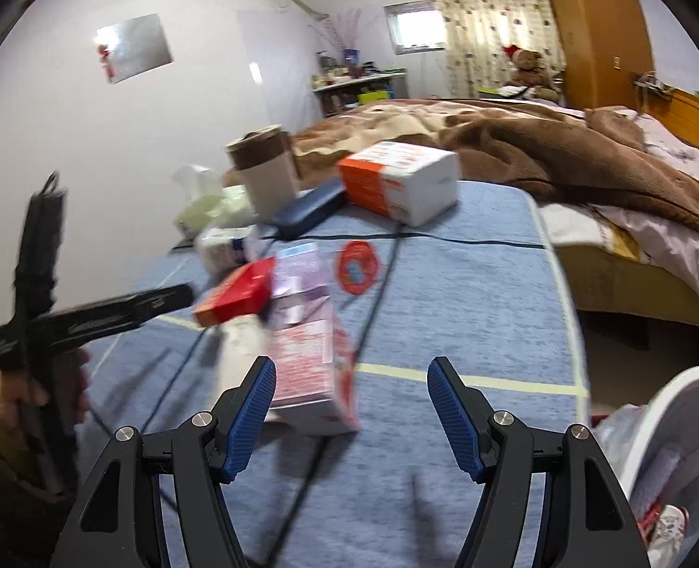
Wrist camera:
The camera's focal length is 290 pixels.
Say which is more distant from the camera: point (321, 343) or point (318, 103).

point (318, 103)

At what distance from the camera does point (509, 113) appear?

~70.3 centimeters

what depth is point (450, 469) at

~12.3 centimeters

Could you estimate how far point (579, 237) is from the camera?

~39.0 centimeters

